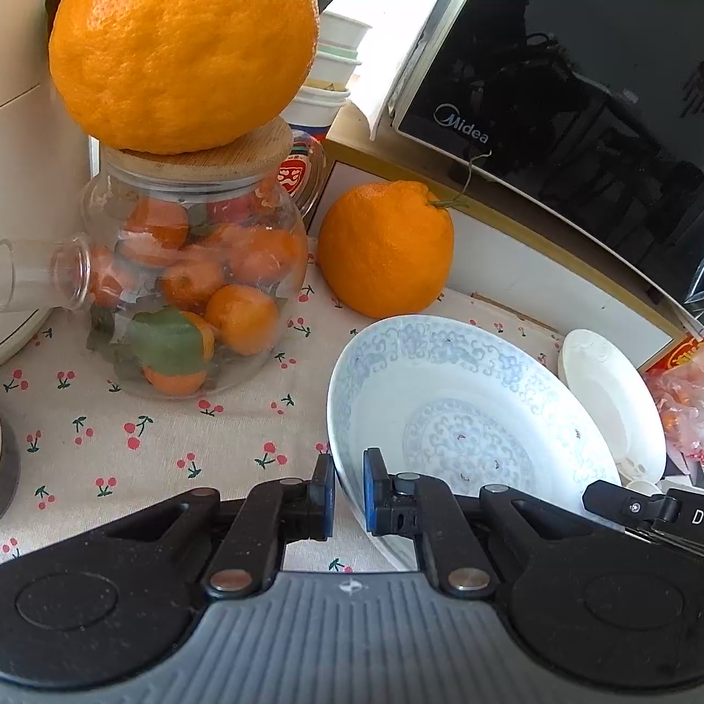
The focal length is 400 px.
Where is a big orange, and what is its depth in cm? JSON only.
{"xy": [384, 245], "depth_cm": 24.2}
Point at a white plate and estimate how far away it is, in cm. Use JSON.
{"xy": [603, 379], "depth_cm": 38.5}
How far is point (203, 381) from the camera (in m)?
0.201
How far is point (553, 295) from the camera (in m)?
0.374
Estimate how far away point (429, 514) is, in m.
0.084
